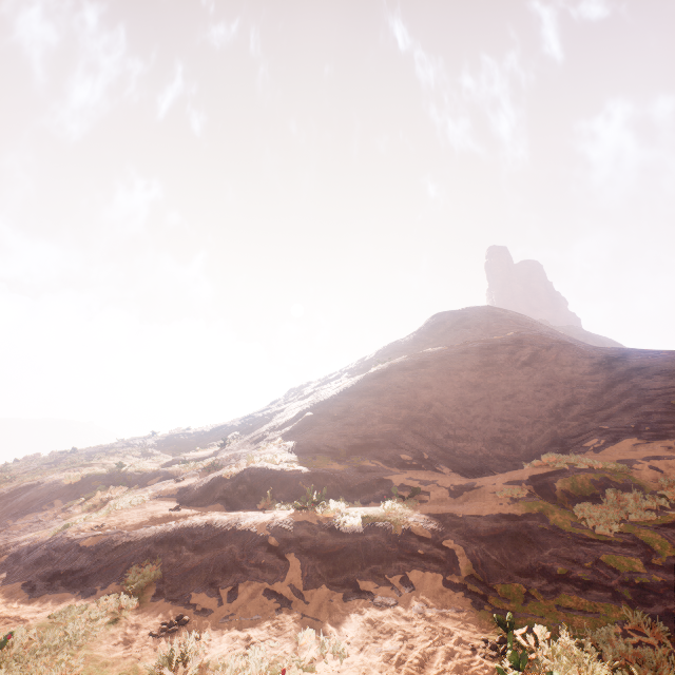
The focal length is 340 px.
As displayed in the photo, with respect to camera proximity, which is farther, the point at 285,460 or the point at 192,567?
the point at 285,460

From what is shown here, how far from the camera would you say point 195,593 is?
6109mm

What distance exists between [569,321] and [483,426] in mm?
78236

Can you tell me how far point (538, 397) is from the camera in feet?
47.6

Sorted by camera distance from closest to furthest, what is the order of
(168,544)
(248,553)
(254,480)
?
(248,553), (168,544), (254,480)

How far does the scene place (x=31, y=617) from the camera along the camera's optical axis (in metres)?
6.29

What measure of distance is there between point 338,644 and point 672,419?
39.8 feet

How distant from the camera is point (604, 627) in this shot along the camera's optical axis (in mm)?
4195

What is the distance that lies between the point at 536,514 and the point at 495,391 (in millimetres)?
9457

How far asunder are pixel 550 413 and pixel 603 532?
8.79 m

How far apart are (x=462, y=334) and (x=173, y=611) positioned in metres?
29.1

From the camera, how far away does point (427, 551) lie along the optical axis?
6.12 meters

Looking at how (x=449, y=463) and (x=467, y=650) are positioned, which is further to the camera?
(x=449, y=463)

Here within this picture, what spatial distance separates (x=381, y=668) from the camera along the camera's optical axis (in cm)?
399

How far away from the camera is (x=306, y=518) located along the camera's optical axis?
297 inches

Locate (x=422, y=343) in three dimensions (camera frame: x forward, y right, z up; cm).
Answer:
(3259, 820, -56)

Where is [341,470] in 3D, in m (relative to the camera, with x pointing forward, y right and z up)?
(11.04, 0.12, -4.36)

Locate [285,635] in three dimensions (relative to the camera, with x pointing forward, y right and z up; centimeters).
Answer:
(480, -74, -423)

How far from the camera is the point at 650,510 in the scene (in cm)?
615

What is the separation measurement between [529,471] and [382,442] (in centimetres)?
562

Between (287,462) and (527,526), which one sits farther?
(287,462)

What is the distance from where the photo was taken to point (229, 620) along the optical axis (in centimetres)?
529

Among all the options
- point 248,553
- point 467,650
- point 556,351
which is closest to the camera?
point 467,650
